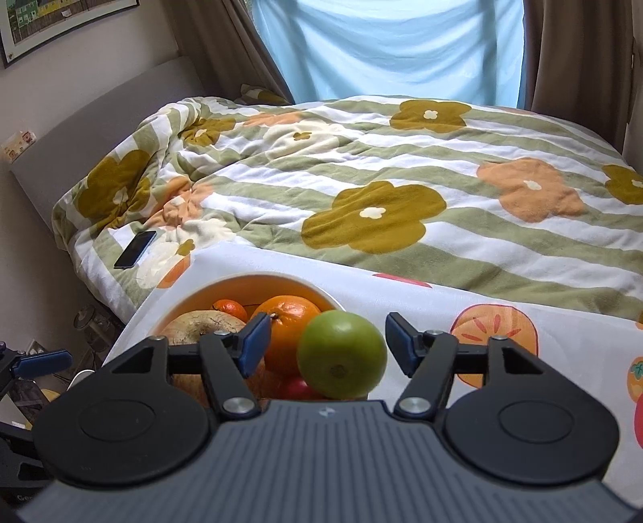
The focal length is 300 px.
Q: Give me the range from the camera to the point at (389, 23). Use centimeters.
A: I'd estimate 104.0 centimeters.
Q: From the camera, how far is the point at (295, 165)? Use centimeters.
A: Its depth is about 83.5 centimeters.
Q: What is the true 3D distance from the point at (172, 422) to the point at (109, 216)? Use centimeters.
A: approx 96.4 centimeters
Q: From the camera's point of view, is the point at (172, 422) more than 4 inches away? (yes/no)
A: no
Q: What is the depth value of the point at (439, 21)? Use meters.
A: Its depth is about 0.952 meters.
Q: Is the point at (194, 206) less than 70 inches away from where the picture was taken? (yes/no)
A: yes
